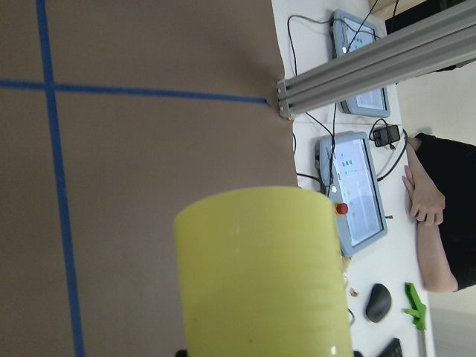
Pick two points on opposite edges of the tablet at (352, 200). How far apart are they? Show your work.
Actual size ~ 29.4 cm
Opposite edges: (338, 135), (363, 248)
Size in the image = sqrt((363 - 338)**2 + (248 - 135)**2) = 116 px
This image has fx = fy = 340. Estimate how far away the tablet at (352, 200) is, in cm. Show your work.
Depth = focal length * actual size / size in the image = 340 * 29.4 / 116 = 86.2 cm
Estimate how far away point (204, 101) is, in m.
0.526
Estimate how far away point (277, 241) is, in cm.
12.9
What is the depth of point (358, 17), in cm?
100.5
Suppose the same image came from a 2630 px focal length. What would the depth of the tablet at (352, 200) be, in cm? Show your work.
Depth = focal length * actual size / size in the image = 2630 * 29.4 / 116 = 666.6 cm
